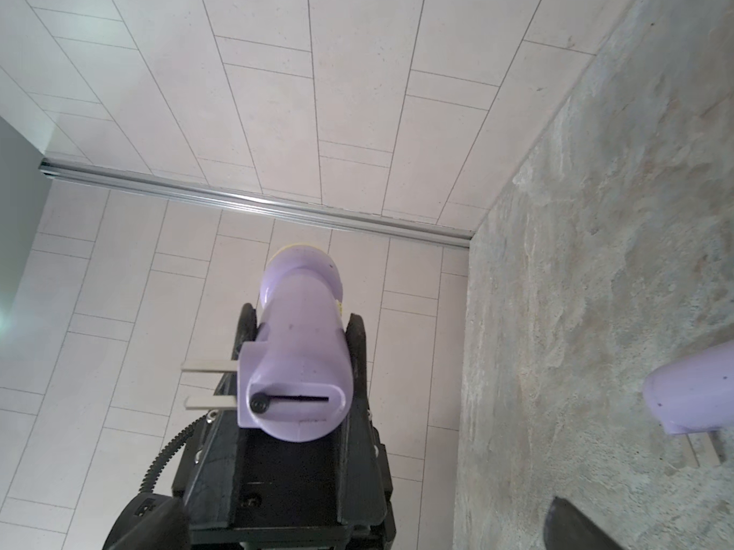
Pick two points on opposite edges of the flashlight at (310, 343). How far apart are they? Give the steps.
Real size ≈ 3.6 cm
Opposite edges: (245, 343), (347, 343)
Size in the image = 347 − 245 = 102 px
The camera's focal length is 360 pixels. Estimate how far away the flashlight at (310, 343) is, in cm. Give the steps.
Distance from the camera = focal length × real size / size in the image = 360 × 3.6 / 102 = 12.7 cm
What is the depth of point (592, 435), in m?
0.312
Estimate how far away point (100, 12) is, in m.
0.473
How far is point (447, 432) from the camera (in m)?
0.719
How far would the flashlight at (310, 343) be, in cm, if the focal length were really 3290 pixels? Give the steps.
Distance from the camera = focal length × real size / size in the image = 3290 × 3.6 / 102 = 116.1 cm
